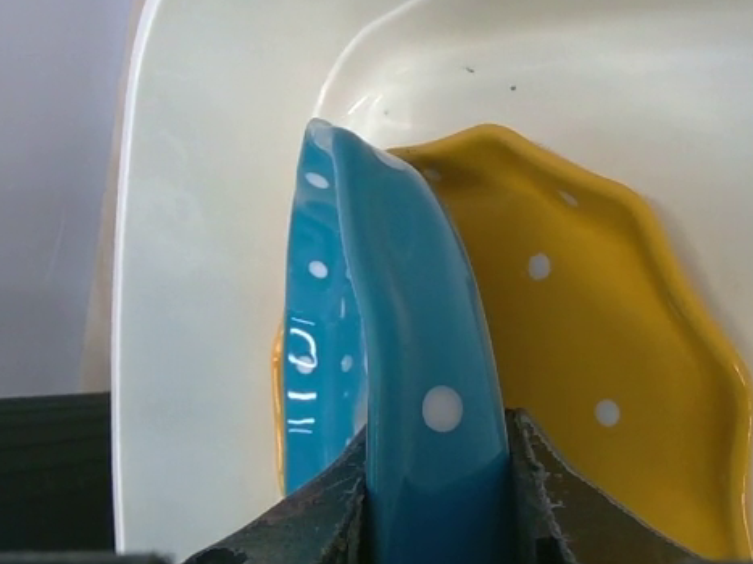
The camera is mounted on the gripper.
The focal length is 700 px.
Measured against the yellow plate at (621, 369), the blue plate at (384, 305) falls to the left in the image.
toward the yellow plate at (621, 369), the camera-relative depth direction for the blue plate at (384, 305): farther
